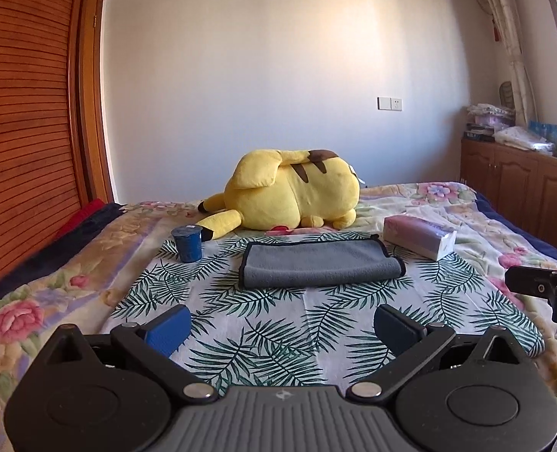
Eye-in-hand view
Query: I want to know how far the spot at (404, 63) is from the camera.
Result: 151.6 cm
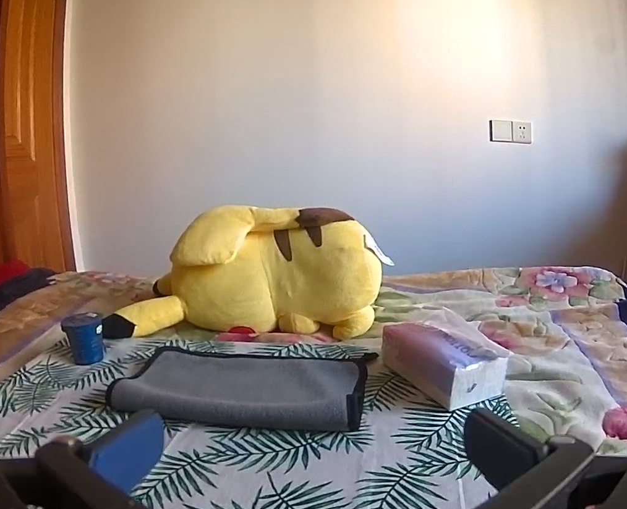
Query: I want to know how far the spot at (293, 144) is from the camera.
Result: 175.5 cm
